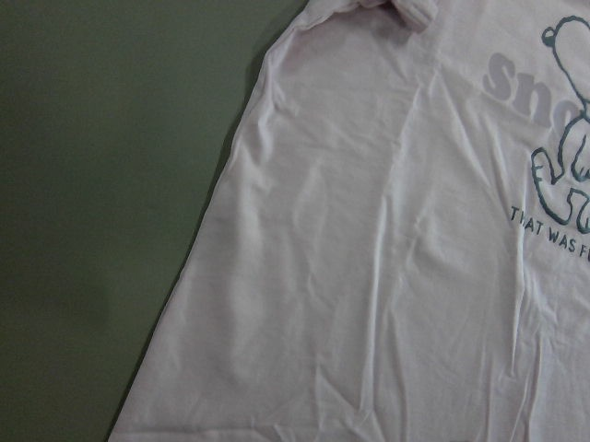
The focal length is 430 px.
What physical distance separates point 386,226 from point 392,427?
119 millimetres

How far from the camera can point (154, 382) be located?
0.211 meters

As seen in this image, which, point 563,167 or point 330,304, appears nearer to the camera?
point 330,304

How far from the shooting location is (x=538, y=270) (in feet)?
0.988

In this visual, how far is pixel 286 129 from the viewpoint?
0.241m

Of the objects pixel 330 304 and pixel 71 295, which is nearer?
pixel 71 295

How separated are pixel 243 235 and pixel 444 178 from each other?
0.136m

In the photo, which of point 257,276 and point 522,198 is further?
point 522,198

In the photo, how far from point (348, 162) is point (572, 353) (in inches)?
8.74

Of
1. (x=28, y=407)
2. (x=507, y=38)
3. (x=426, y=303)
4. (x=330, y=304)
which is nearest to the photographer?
(x=28, y=407)

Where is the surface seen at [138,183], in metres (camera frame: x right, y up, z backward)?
(-0.077, 0.020, -0.211)

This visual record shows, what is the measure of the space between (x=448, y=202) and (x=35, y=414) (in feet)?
0.825

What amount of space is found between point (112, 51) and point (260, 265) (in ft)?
0.425

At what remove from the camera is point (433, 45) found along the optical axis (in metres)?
0.275

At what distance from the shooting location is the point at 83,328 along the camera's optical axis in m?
0.202

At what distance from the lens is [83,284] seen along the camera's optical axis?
0.663 feet

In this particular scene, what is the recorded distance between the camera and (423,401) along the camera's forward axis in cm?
26.3

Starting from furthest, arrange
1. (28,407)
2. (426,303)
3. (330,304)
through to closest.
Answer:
1. (426,303)
2. (330,304)
3. (28,407)

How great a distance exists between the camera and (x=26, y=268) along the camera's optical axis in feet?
0.637

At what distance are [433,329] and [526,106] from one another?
170 mm

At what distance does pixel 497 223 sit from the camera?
288 millimetres

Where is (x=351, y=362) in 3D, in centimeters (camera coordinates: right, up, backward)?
(3.2, -7.9, -24.4)

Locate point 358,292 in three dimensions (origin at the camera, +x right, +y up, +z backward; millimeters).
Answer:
(36, -40, -247)
